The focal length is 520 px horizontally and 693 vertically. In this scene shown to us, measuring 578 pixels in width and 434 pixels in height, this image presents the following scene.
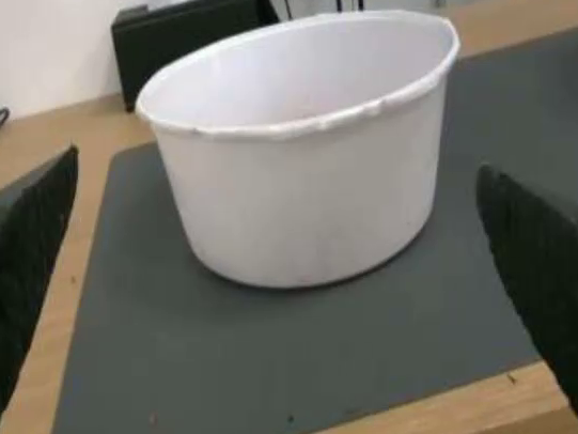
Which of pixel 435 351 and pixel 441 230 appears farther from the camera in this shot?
pixel 441 230

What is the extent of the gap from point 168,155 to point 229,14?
41.1cm

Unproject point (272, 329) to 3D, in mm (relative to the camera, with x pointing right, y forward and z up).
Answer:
(-10, 309, -49)

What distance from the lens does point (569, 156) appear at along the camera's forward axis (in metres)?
0.414

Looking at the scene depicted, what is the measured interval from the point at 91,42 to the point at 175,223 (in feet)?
1.528

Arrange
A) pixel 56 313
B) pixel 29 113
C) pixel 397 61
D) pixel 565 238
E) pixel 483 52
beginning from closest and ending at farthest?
pixel 565 238
pixel 56 313
pixel 397 61
pixel 483 52
pixel 29 113

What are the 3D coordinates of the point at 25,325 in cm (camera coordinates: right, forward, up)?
(-5.2, 9.8, -1.6)

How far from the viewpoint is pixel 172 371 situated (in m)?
0.294

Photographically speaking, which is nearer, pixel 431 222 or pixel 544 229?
pixel 544 229

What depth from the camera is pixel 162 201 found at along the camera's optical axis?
1.522 ft

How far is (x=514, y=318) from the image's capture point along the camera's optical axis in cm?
29.1

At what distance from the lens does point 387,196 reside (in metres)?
0.314

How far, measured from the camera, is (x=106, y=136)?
2.124 feet

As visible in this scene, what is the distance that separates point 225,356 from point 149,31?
476 mm

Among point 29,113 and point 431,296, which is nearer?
point 431,296

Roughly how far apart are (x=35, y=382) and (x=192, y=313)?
101 millimetres

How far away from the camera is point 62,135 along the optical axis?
680 millimetres

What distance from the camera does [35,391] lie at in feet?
0.982

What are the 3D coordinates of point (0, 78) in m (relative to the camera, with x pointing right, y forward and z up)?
(-0.456, 0.768, 0.164)

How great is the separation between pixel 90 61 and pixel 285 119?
45.8 centimetres

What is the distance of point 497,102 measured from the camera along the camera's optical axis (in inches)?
20.53

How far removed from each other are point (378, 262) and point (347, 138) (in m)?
0.077

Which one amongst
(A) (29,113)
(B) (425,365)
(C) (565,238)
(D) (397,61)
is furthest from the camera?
(A) (29,113)
